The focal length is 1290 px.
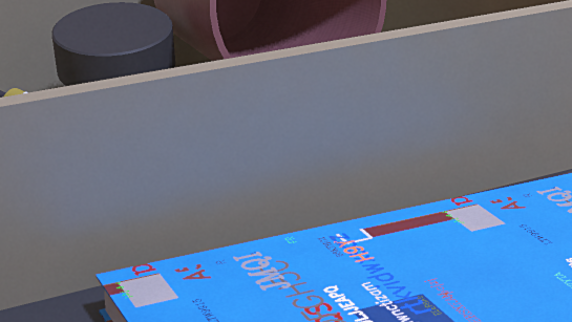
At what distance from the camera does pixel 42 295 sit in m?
0.47

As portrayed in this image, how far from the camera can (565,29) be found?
53.8 centimetres

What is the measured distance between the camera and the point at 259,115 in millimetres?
482

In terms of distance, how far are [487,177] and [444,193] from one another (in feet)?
0.07

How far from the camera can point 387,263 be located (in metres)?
0.45

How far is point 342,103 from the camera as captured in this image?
1.633ft

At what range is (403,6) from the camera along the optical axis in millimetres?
676

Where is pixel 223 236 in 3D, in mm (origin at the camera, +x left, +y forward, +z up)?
(24, 493, -29)

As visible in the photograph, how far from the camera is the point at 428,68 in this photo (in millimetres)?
512

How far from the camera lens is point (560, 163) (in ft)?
1.84

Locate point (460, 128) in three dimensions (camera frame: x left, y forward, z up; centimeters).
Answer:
(-7.2, 52.9, 1.3)

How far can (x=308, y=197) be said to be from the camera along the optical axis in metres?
0.51

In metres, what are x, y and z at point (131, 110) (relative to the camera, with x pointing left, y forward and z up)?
(0.054, 0.457, 0.018)

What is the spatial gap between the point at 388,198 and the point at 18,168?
0.16m
